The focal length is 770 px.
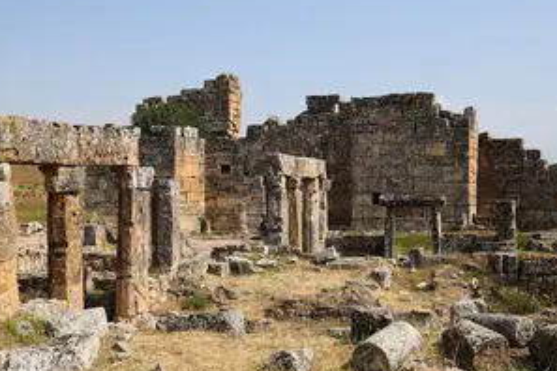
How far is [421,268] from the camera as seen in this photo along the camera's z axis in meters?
18.9

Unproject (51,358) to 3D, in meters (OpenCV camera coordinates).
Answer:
(-2.42, 1.85, 8.23)

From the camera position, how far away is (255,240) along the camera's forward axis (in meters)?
24.9

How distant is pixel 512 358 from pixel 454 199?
1915 cm

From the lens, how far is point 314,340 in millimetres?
10854

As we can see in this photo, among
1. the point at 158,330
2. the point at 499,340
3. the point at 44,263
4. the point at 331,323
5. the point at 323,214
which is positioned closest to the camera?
the point at 499,340

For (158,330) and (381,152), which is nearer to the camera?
(158,330)

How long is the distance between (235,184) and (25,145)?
62.8 feet

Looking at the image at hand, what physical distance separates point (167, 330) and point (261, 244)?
10348mm

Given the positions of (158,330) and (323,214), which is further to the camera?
(323,214)

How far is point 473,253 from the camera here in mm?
19691

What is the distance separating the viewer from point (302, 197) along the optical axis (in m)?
24.5

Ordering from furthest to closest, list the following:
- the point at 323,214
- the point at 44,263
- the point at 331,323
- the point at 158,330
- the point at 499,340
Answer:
1. the point at 323,214
2. the point at 44,263
3. the point at 331,323
4. the point at 158,330
5. the point at 499,340

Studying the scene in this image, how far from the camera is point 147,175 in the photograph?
14.7 metres

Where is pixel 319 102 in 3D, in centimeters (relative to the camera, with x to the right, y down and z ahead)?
(162, -329, 3042)

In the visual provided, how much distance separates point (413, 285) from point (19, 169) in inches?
2228

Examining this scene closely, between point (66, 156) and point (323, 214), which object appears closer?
point (66, 156)

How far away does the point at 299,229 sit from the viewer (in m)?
24.3

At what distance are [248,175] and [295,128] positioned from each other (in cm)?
264

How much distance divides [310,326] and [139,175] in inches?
166

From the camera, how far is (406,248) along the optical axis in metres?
24.7

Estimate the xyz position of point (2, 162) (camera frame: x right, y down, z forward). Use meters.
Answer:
(-3.99, -0.34, 11.09)

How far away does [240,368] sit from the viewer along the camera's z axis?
8.88 meters
